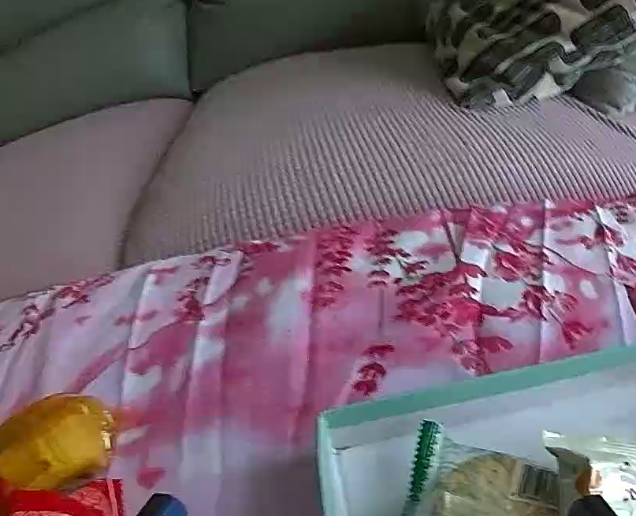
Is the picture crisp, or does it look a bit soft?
It looks a bit soft and grainy, with fine details somewhat smeared.
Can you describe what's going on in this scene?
A table covered with a floral cloth stands in front of a sofa with a patterned cushion on it. Wrapped items sit in an open box at the lower right, and a shiny golden item and something red lie at the lower left.
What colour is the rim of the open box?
The rim of the box is a pale mint green.
How far from the camera would you say the round cracker pack @ [487, 510] is?
I'd estimate 15.4cm.
Report the point-to-point distance between the surface at [431, 264] and the round cracker pack @ [487, 510].
Somewhere around 17.5cm.
How long would a straight line from the beige snack pack @ [613, 478] to the spot @ [46, 439] be?
24.5cm or so.
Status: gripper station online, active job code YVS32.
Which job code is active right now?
YVS32
